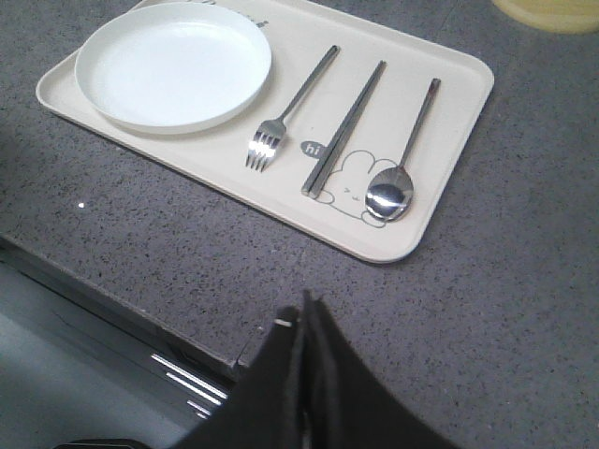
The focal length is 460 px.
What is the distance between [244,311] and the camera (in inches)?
12.86

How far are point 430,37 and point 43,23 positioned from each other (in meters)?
0.423

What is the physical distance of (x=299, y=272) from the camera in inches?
13.57

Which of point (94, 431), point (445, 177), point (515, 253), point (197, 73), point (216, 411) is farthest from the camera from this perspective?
point (94, 431)

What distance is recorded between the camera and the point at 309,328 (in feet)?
0.321

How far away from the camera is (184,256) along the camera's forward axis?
35.0 centimetres

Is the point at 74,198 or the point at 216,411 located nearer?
the point at 216,411

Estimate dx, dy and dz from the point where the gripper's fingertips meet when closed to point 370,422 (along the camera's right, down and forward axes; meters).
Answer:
(0.008, -0.002, -0.050)

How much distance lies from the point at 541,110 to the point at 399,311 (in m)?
0.261

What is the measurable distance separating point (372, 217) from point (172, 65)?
25.5 cm

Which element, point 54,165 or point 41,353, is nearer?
point 54,165

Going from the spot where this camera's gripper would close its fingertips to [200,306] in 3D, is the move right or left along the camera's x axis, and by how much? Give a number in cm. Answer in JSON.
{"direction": "left", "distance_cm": 7.1}

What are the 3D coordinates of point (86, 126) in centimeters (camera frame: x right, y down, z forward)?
(-18.6, -7.7, 41.2)

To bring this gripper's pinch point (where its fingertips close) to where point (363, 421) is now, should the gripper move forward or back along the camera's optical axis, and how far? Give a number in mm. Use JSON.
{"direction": "back", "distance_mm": 50}

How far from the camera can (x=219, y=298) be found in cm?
33.1

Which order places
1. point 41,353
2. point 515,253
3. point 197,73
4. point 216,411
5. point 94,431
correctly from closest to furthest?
point 216,411
point 515,253
point 197,73
point 94,431
point 41,353

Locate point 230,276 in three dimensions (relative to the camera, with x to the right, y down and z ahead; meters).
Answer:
(-0.049, 0.047, 0.342)

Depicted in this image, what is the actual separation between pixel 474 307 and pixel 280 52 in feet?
1.032

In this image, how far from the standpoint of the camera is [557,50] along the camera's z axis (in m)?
0.498

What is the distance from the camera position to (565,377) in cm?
30.5

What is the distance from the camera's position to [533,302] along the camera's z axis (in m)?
0.334

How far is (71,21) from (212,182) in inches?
11.41

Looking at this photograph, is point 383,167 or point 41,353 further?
point 41,353

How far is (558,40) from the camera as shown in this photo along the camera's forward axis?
1.669 feet

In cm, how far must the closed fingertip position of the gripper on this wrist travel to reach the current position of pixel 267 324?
21.1

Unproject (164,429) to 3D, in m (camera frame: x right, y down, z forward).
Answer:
(-0.301, 0.492, 1.057)

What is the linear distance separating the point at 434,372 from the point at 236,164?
0.743 ft
